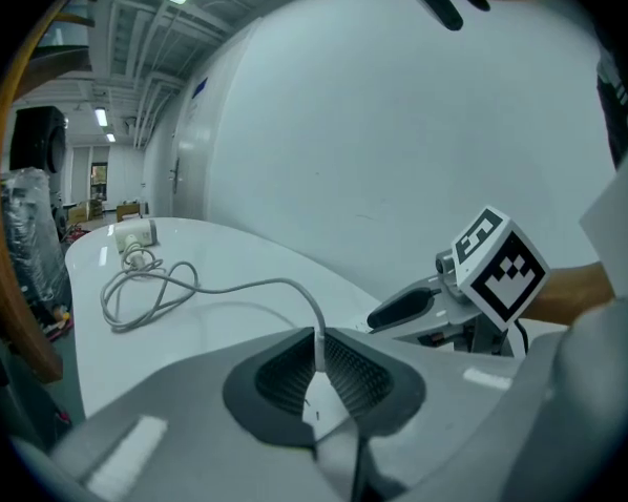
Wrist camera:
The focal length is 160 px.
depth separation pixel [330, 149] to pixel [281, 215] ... 13cm.
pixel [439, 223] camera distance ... 29cm.
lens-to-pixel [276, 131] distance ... 47cm.
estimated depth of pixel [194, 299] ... 22cm.
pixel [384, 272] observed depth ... 37cm.
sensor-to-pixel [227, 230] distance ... 57cm.
